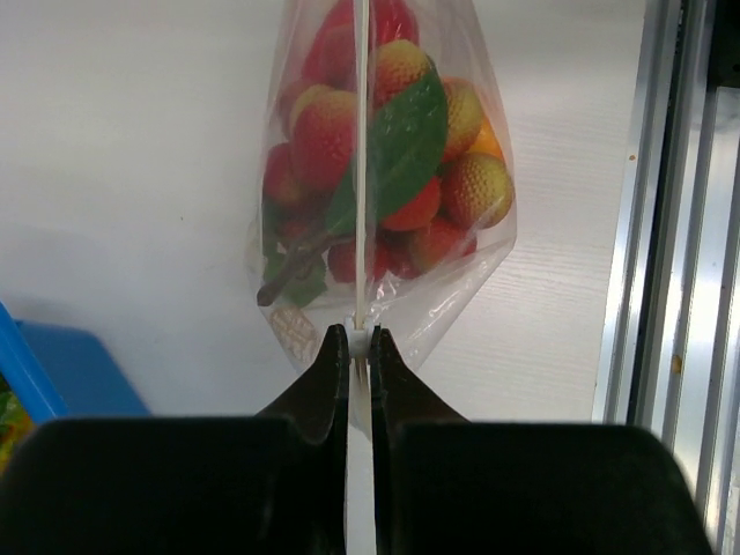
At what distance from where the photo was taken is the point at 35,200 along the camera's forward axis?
0.37 m

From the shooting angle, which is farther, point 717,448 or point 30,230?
point 30,230

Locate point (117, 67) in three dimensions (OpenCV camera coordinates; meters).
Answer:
(-0.215, -0.181, 0.377)

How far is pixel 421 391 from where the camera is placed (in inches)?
3.68

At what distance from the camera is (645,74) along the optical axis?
360mm

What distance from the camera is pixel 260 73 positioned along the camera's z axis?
37.2 cm

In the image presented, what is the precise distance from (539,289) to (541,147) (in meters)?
0.11

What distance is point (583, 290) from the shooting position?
13.79 inches

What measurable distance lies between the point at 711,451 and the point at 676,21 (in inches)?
13.56

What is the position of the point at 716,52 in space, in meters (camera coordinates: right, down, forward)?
(0.271, -0.181, 0.352)

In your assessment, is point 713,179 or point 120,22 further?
point 120,22

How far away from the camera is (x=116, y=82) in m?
0.38

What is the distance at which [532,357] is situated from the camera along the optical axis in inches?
13.73

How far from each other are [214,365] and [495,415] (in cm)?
22.5

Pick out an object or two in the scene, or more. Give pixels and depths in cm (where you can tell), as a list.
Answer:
- food (324, 133)
- zipper (361, 174)
- aluminium rail (675, 231): 35.1 cm
- green leaf (400, 145)

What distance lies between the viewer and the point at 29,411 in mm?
238

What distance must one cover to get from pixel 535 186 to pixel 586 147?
52 millimetres
